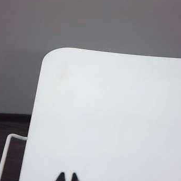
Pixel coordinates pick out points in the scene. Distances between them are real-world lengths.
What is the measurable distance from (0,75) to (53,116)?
0.715 m

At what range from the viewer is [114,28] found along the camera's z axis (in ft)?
2.667

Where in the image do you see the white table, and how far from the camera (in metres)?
[138,118], 0.351 metres

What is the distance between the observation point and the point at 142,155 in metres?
0.306

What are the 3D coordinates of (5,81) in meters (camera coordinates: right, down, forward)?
(-0.358, -0.040, 0.998)

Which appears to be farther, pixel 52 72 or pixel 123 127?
pixel 52 72

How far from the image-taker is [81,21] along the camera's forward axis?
794mm

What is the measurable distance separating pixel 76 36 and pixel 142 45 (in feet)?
0.794

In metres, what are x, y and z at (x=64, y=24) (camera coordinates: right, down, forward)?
(-0.087, -0.224, 0.802)

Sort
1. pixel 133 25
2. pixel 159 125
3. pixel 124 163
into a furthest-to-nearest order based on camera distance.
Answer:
1. pixel 133 25
2. pixel 159 125
3. pixel 124 163

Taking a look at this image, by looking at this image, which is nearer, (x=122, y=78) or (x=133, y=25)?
(x=122, y=78)

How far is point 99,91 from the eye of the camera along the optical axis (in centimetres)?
38.5

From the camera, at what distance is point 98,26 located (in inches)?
31.87

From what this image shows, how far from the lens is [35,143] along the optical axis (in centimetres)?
30.6

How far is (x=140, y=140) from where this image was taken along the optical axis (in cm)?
32.3

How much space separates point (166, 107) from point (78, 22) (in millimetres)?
522

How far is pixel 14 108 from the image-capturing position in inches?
44.68

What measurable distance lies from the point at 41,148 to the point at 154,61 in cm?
26.7

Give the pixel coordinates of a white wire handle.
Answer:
(1, 166)
